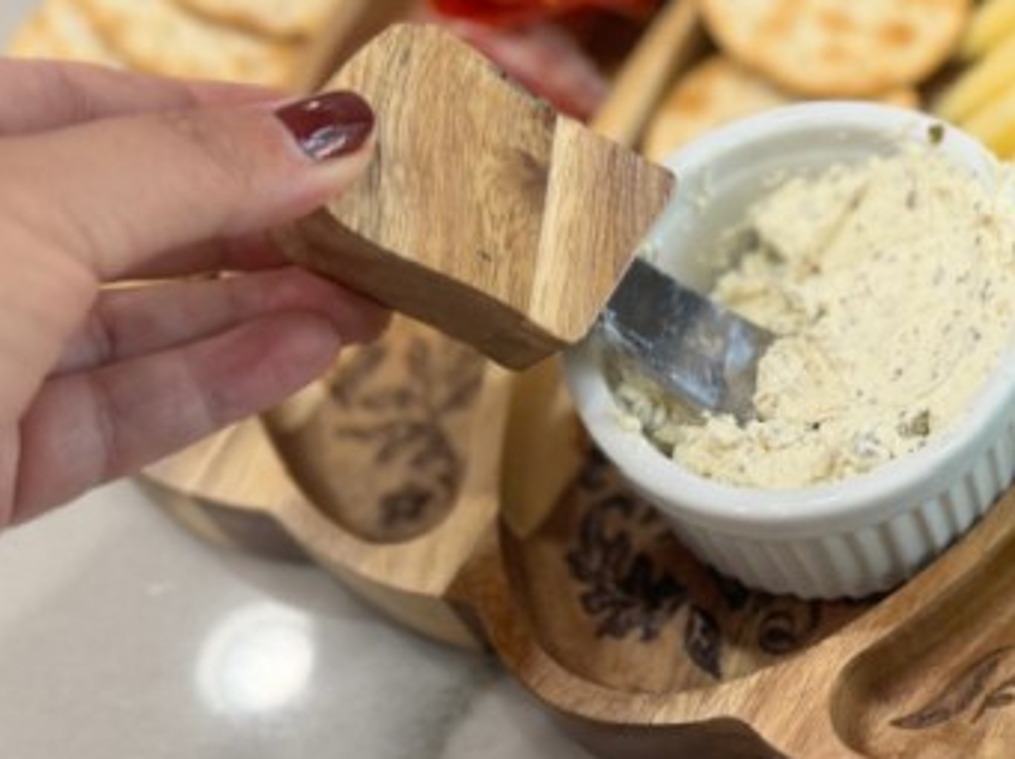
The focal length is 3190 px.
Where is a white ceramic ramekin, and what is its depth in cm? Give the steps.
Position in the image: (867, 501)
Edges: (778, 108), (855, 590)
Size in pixels = √((855 - 778)² + (590 - 108)²) = 488 px
True size ≈ 8.3 cm
Depth = focal length · true size / size in pixels = 3190 · 8.3 / 488 = 54.3 cm
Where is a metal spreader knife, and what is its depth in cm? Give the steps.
Position in the image: (516, 227)
Edges: (325, 84), (754, 388)
Size in pixels = √((754 - 325)² + (388 - 84)²) = 526 px
True size ≈ 8.5 cm
Depth = focal length · true size / size in pixels = 3190 · 8.5 / 526 = 51.5 cm
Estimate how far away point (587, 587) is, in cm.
57.3
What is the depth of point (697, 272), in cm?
56.8
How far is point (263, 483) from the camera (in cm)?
57.4
